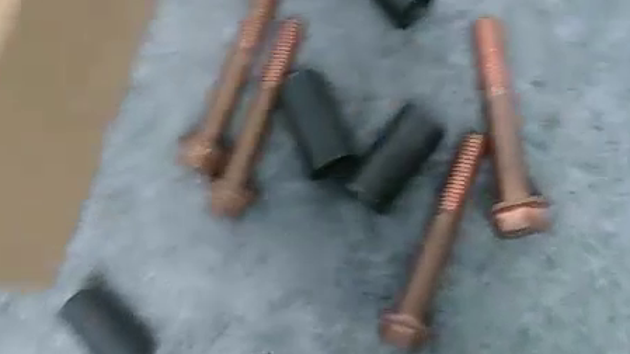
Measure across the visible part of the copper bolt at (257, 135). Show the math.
Physical size ~ 7.5 cm
Endpoints: (224, 214), (302, 29)
Apparent size = sqrt((302 - 224)**2 + (214 - 29)**2) = 201 px
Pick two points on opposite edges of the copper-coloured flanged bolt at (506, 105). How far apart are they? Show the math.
Physical size ~ 7.5 cm
Endpoints: (496, 19), (523, 235)
Apparent size = sqrt((523 - 496)**2 + (235 - 19)**2) = 218 px
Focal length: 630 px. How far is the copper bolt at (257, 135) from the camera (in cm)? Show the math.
Distance from the camera = focal length * physical size / apparent size = 630 * 7.5 / 201 = 23.5 cm
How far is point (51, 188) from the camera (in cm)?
22.3
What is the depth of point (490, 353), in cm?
20.9
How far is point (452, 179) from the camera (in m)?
0.208
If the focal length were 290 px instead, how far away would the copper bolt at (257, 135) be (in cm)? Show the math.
Distance from the camera = focal length * physical size / apparent size = 290 * 7.5 / 201 = 10.8 cm
